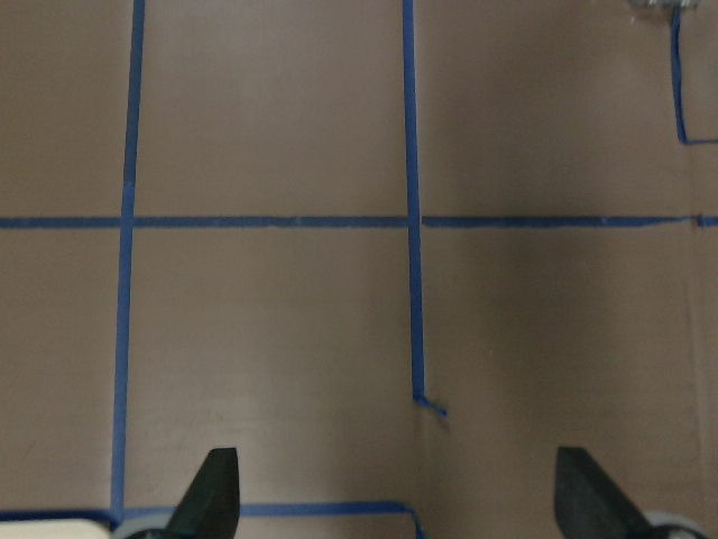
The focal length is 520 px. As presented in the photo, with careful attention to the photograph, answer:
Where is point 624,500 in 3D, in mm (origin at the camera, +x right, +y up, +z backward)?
(59, -51, -117)

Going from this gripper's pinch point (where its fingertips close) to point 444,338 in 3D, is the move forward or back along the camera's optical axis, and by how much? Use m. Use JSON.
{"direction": "forward", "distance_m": 0.274}

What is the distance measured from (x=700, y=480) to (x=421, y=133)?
376mm

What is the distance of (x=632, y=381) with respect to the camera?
0.438 m

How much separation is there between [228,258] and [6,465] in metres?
0.235

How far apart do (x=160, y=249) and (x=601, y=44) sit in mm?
434

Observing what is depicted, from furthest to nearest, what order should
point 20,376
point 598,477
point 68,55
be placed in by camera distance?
point 68,55
point 20,376
point 598,477

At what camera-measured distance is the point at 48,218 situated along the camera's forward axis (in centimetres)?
43.1

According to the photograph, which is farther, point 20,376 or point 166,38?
point 166,38

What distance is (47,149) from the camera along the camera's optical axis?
0.439 metres

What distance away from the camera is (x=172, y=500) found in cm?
40.9

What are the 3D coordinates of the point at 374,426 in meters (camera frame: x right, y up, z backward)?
(0.010, -0.125, -0.423)

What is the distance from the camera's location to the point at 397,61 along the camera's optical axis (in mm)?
465

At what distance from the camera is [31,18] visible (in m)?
0.454

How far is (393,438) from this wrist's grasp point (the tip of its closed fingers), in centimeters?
27.4

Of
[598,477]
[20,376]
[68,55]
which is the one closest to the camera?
[598,477]

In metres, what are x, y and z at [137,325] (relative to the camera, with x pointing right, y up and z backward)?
(-0.182, -0.043, -0.423)

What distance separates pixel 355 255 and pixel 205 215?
0.426 feet

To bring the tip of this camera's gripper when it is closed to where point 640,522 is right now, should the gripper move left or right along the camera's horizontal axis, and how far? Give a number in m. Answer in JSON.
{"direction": "right", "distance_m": 0.047}

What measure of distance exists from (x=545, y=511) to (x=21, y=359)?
0.440 meters

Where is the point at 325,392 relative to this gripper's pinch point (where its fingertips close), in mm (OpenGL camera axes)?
(-42, -41, -264)

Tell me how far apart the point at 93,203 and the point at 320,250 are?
19.3cm

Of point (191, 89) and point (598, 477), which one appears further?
point (191, 89)

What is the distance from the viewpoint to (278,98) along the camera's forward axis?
17.90 inches

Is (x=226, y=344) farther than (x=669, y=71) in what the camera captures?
No

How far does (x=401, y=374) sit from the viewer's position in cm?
42.9

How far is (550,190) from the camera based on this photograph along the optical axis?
1.496 feet
